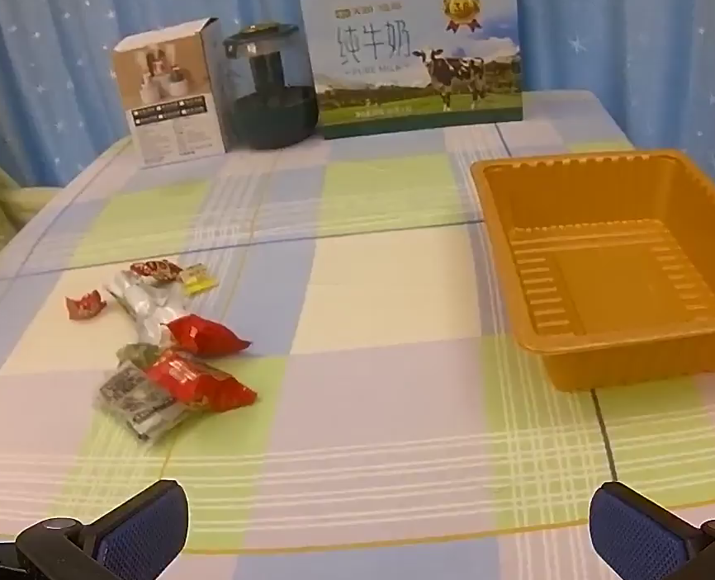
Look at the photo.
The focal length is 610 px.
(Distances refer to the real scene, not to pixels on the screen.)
Euclidean the spot at pixel (239, 249)–the spot at pixel (504, 142): 35.4 centimeters
Euclidean the spot at pixel (141, 101)–the spot at pixel (457, 477): 68.6 centimeters
Euclidean the spot at pixel (513, 324)–the spot at pixel (426, 367): 9.3 centimeters
the spot at pixel (426, 367) depth estimate: 43.7 centimeters
closest between the spot at pixel (239, 249) and the spot at pixel (457, 477): the spot at pixel (457, 477)
farther from lens, the spot at pixel (513, 324) or the spot at pixel (141, 101): the spot at pixel (141, 101)
the spot at pixel (504, 142) range from camera: 74.1 centimeters
